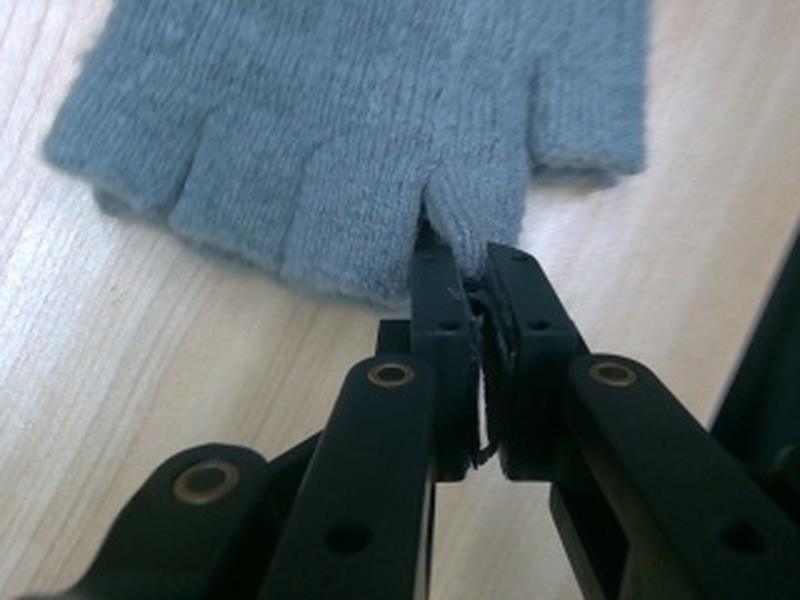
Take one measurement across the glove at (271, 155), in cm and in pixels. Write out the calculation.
Physical size ≈ 13.3 cm
Edge pixels: (43, 155), (643, 155)
Apparent size = 643 - 43 = 600 px
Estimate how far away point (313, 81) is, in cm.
12.3
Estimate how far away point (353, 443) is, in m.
0.063
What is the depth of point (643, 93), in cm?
13.0
